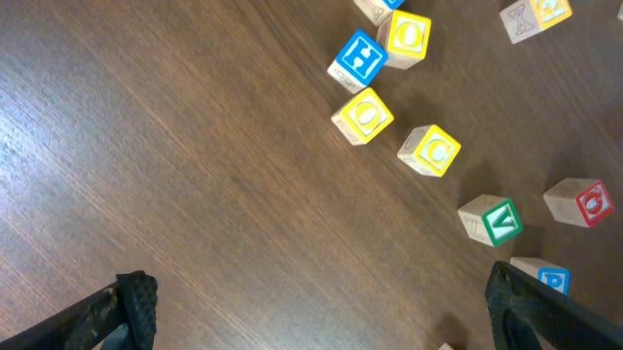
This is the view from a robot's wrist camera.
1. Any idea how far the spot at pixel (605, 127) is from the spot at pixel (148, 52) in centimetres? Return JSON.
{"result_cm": 40.8}
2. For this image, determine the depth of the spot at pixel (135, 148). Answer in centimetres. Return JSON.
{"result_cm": 23.5}
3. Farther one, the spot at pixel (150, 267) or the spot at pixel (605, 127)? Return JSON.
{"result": "spot at pixel (605, 127)"}
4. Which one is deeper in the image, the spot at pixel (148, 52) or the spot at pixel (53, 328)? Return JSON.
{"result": "spot at pixel (148, 52)"}
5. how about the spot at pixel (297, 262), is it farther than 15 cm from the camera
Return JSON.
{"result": true}
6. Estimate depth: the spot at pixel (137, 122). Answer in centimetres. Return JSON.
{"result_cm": 23.4}
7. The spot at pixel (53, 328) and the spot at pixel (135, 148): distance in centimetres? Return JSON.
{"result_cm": 19.8}
